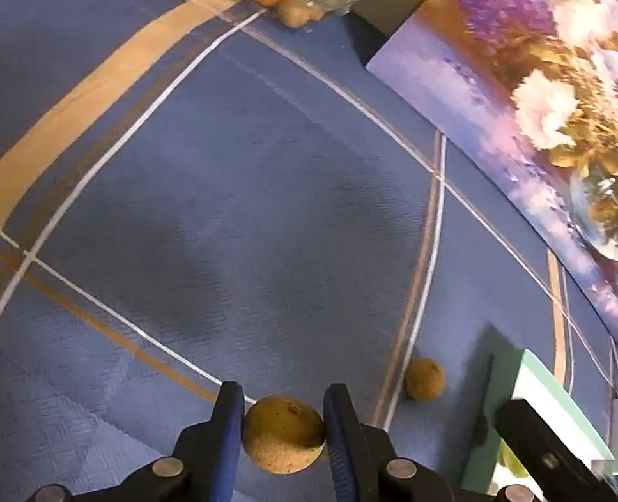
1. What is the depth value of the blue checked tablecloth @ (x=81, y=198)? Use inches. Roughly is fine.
6in.
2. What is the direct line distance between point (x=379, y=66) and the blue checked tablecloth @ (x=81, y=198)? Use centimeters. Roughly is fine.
27cm.
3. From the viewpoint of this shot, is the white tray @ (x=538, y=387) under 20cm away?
No.
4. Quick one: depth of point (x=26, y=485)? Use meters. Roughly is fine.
0.10m.
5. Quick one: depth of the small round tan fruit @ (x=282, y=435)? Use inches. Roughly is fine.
4in.
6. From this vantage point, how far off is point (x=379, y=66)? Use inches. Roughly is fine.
12in.
